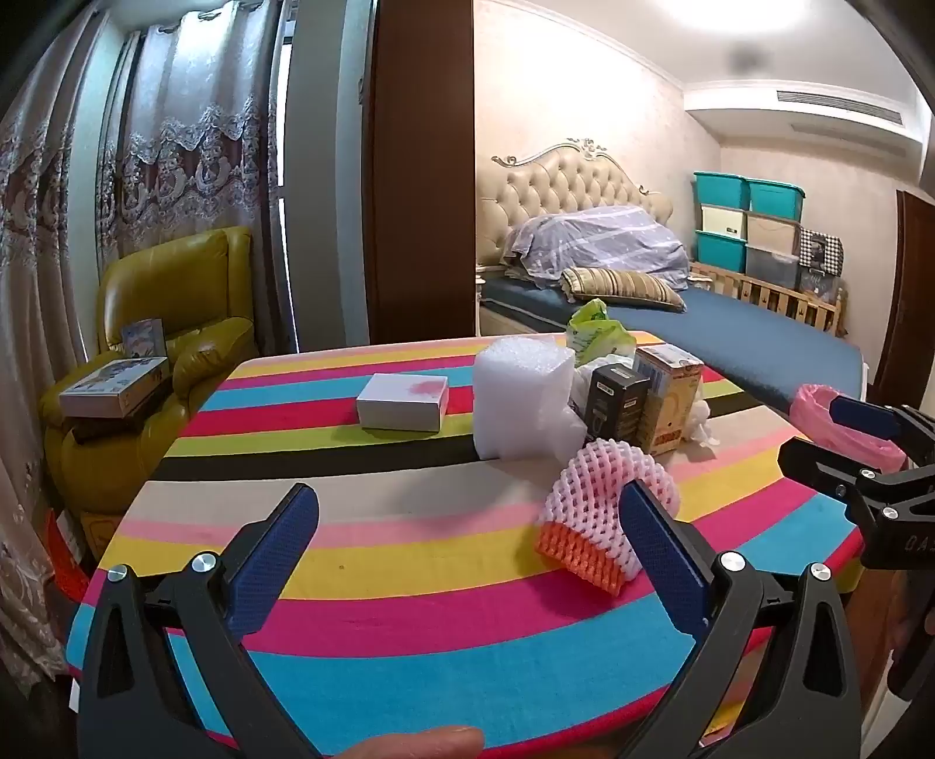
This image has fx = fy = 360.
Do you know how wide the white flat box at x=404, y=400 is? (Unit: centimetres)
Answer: Looks like 9.6 centimetres.
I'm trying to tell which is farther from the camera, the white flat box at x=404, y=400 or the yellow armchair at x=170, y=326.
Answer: The yellow armchair, by depth.
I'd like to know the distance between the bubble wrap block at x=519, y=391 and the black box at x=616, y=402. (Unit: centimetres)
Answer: Somewhere around 8.6 centimetres.
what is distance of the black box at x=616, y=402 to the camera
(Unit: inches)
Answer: About 11.3 inches.
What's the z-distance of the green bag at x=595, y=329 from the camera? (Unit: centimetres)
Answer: Depth: 40.2 centimetres.
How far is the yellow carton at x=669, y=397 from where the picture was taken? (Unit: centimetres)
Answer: Roughly 29.2 centimetres.
